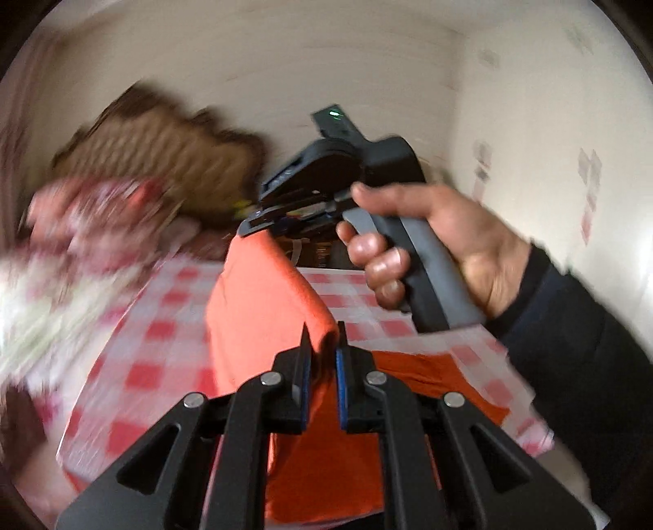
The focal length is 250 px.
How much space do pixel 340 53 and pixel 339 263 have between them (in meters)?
1.47

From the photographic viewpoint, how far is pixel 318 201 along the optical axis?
185 mm

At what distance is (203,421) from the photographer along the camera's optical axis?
60 mm

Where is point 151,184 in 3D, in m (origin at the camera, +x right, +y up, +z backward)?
(-0.889, 0.434, -1.010)

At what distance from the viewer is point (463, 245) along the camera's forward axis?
136mm

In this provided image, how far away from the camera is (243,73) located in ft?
4.08

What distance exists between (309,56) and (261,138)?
69.0 centimetres

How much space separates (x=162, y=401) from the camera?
25.6 centimetres

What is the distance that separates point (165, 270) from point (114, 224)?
2.492ft

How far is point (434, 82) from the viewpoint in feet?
4.59

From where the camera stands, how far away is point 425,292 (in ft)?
0.45

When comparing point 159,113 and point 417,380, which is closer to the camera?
point 417,380

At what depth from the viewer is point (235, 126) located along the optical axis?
4.577 ft

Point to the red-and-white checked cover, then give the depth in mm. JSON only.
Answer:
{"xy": [163, 334], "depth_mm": 374}

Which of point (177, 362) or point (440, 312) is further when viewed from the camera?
point (177, 362)

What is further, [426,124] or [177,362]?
[426,124]

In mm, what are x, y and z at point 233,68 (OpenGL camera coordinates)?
(-622, 1361, -1216)

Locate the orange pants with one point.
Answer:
(261, 301)

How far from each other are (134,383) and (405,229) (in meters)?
0.40
